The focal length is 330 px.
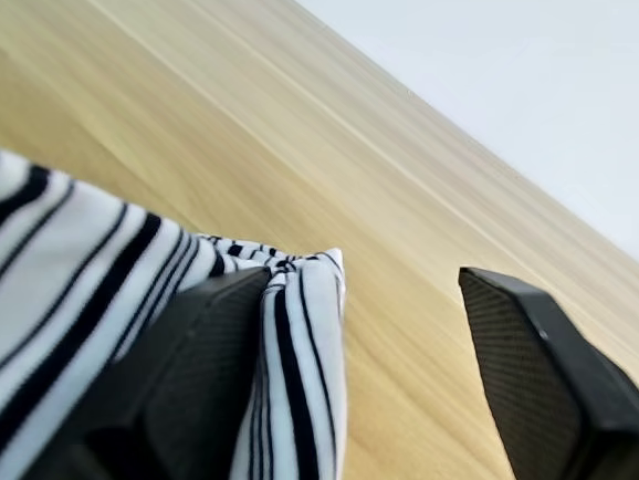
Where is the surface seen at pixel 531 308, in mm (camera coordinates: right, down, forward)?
(41, 13, 64)

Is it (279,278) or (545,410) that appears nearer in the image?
(545,410)

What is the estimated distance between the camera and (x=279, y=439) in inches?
3.07

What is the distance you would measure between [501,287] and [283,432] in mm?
60

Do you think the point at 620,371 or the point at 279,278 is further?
the point at 279,278

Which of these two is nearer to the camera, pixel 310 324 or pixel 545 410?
pixel 545 410

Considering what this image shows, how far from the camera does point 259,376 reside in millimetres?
85

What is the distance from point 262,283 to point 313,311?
1.6 centimetres

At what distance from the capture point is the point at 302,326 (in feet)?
0.287

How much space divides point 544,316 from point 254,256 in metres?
0.080

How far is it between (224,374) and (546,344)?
0.063 meters

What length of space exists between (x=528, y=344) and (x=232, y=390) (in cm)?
6.2

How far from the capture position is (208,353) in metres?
0.067

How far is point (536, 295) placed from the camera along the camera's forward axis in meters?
0.068

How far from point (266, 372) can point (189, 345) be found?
0.095 ft

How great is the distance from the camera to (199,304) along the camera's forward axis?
7.0 centimetres

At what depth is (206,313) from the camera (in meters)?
0.067

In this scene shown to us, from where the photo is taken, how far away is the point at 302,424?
0.254ft

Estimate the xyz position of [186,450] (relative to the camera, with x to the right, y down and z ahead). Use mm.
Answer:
(-24, 38, 60)

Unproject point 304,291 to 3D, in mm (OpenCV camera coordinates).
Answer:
(-4, 14, 93)

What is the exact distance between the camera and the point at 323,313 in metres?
0.092
